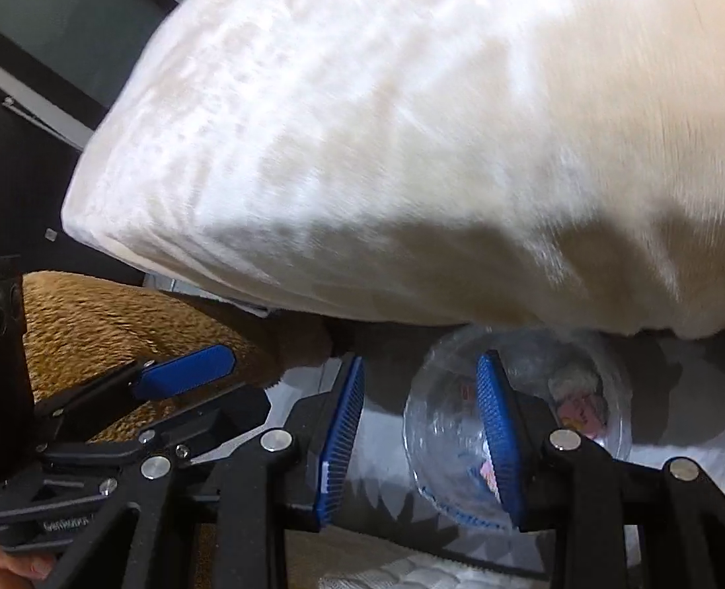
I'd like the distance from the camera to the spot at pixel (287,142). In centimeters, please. About 18.4 cm
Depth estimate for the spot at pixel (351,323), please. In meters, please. About 0.703 m
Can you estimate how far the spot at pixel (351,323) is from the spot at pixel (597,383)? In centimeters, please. About 41.4 cm
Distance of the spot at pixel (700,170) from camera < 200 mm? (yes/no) Yes
